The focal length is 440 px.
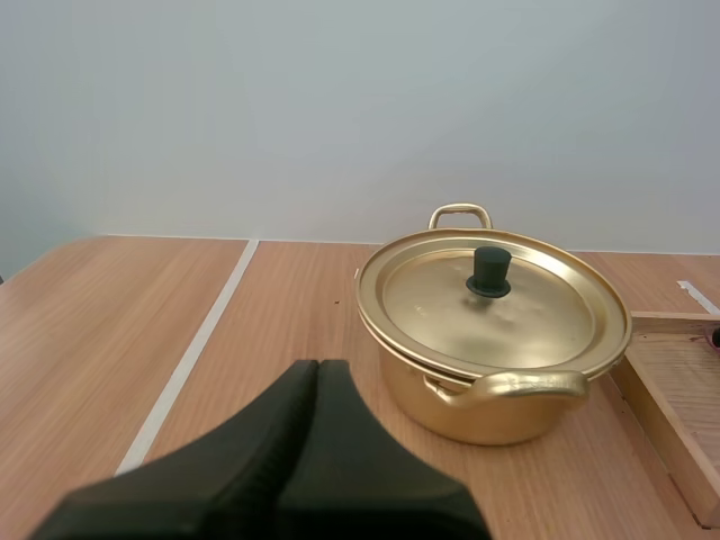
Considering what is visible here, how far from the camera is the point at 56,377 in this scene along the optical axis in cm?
31.1

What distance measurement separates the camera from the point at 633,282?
436 millimetres

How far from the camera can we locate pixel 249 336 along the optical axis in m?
0.355

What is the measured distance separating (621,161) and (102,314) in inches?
20.19

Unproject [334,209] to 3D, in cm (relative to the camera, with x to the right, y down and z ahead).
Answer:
(-3.7, -6.5, 48.2)

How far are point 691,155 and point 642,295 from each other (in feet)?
0.498

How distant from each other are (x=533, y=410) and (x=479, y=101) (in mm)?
298

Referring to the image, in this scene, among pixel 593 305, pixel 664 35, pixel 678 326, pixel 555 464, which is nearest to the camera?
pixel 555 464

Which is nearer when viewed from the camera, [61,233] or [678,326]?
[678,326]

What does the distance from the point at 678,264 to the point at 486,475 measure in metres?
0.366

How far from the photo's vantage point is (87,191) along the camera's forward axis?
486mm

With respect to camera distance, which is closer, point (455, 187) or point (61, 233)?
point (455, 187)

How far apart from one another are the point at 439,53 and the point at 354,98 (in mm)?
87

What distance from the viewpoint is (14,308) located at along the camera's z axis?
38.1 cm

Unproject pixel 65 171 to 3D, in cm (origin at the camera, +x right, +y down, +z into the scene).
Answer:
(-33.1, -10.7, 47.4)

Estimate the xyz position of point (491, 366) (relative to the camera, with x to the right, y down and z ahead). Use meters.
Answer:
(0.064, 0.051, 0.227)

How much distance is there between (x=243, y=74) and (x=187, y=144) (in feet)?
0.317

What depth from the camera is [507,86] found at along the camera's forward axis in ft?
1.340

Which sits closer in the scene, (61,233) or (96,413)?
(96,413)

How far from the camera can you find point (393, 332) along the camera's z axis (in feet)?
0.818

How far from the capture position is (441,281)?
29.0 centimetres

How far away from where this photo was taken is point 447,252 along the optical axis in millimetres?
340

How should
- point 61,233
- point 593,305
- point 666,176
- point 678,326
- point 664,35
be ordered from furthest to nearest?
1. point 61,233
2. point 666,176
3. point 664,35
4. point 678,326
5. point 593,305
